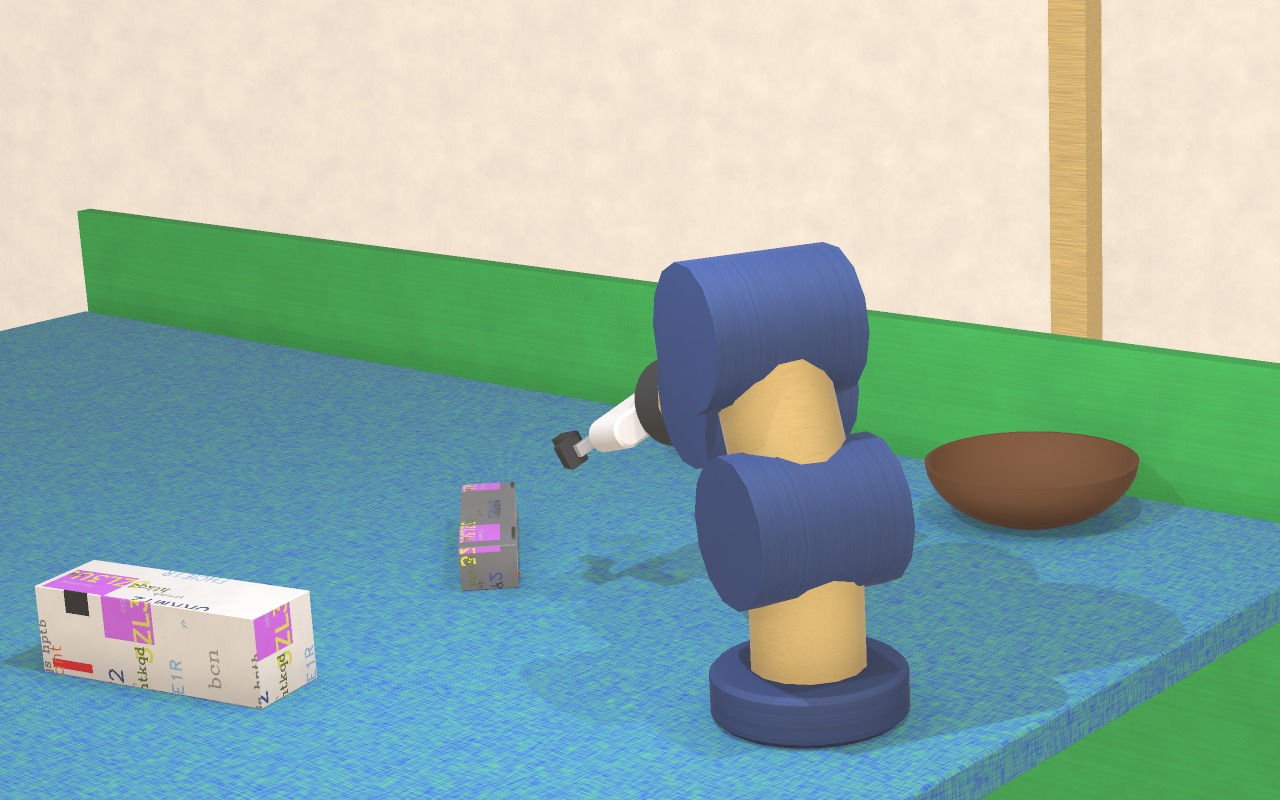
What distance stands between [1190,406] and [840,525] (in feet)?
1.91

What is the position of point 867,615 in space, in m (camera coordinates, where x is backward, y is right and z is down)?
(-1.818, 0.171, 0.162)

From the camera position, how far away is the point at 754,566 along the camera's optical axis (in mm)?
1551

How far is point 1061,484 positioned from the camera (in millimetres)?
2080

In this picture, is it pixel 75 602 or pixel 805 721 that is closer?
pixel 805 721

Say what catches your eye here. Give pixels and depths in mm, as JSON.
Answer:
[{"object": "bowl", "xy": [1032, 470], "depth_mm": 2098}]

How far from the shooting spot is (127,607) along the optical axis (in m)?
1.73

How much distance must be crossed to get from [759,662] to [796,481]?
134mm

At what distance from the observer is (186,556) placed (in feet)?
6.72

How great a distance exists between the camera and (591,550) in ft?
6.58

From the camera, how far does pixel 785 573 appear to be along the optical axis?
155.1cm

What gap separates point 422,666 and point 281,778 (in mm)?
209

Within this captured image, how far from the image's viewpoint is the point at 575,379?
2.52m

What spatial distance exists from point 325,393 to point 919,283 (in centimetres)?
203.6

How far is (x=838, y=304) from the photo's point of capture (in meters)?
1.59

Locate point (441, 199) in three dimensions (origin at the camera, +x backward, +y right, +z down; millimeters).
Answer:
(-4587, -376, -380)

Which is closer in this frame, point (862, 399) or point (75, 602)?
point (75, 602)

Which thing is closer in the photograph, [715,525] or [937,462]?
[715,525]
